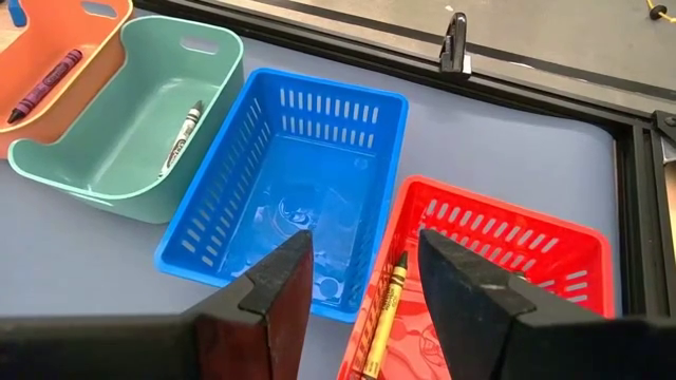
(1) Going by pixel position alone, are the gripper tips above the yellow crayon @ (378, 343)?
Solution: yes
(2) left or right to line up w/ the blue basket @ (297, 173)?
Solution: left
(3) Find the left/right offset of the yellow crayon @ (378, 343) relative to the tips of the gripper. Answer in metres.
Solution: 0.013 right
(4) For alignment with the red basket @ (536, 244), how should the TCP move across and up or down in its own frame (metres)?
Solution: 0.107 right, then 0.046 down
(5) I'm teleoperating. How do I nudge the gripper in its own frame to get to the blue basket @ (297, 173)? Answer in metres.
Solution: 0.042 left, then 0.027 down, then 0.157 forward
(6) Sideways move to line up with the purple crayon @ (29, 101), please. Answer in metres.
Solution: 0.266 left
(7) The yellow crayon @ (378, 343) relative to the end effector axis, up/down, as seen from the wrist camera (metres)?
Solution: 0.099 down
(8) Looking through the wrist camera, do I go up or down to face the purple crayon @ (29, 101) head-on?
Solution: up
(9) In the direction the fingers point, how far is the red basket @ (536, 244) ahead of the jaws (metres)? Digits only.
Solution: 0.082
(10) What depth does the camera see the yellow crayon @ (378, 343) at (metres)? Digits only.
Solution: 0.199
